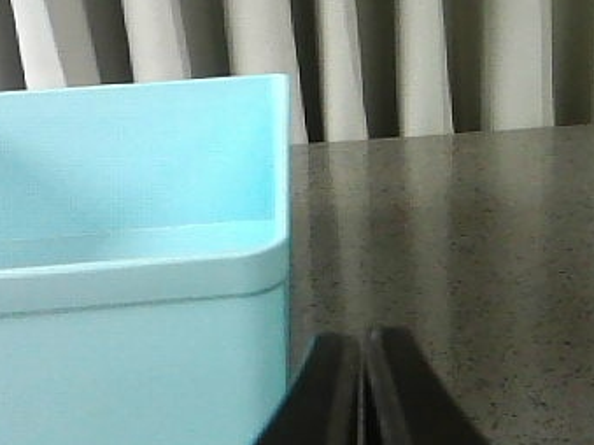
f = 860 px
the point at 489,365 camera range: 0.39m
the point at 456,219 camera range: 0.56m
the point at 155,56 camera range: 0.75m
